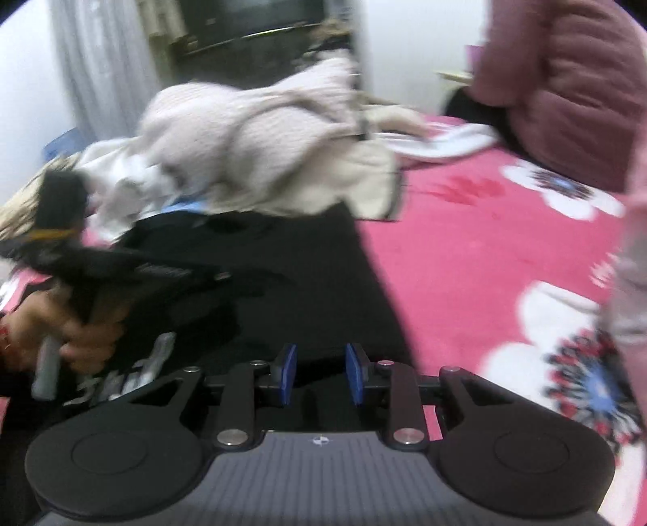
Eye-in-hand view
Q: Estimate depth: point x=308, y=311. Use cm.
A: Looks like 22.4 cm.
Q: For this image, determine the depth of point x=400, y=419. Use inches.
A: About 2.5 in.
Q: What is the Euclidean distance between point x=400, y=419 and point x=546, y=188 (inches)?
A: 18.5 in or so.
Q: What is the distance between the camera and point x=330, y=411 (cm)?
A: Depth: 14.9 cm.
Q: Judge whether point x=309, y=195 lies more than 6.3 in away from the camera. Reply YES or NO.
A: YES
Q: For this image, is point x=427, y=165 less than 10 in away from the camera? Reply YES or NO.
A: NO
